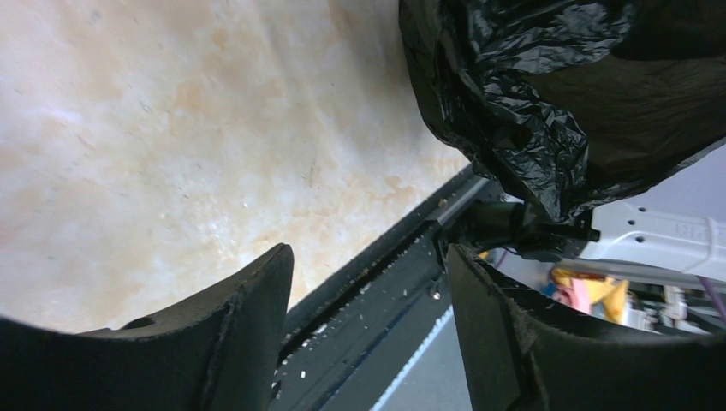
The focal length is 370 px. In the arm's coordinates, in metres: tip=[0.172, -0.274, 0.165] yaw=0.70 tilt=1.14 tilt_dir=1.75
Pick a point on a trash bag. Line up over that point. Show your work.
Trash bag: at (570, 89)
Spot straight below the gripper: (206, 239)
Gap right in the picture ≈ 0.120 m
Gap up in the picture ≈ 0.088 m
Picture right, in the arm's axes = (cos(yaw), sin(yaw)) = (cos(0.70), sin(0.70)) = (0.765, 0.644)
Picture up, in the arm's axes = (-sin(yaw), cos(yaw)) = (-0.644, 0.765)
Move = gap right · picture right + gap up · picture up = 0.120 · (0.765, 0.644) + 0.088 · (-0.644, 0.765) = (0.035, 0.145) m
Target = tip + move = (0.172, -0.274) + (0.035, 0.145) = (0.207, -0.129) m
Distance to move = √(0.035² + 0.145²) = 0.149 m
Lined up before moving (within 0.02 m)? 0.149 ≥ 0.02, so no
